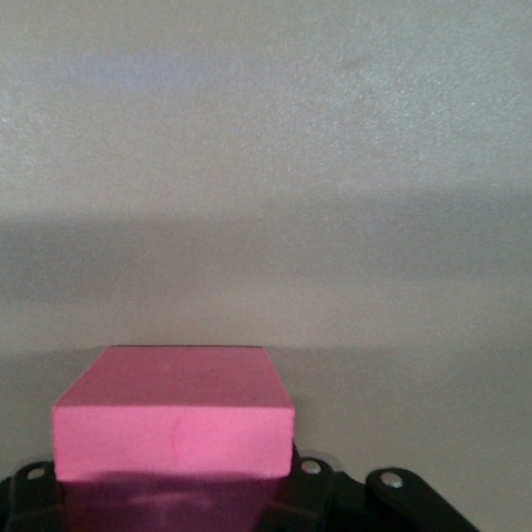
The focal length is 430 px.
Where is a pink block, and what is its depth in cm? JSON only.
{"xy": [176, 410], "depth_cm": 10.6}
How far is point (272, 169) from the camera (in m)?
0.15
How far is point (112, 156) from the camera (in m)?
0.15
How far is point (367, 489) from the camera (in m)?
0.10
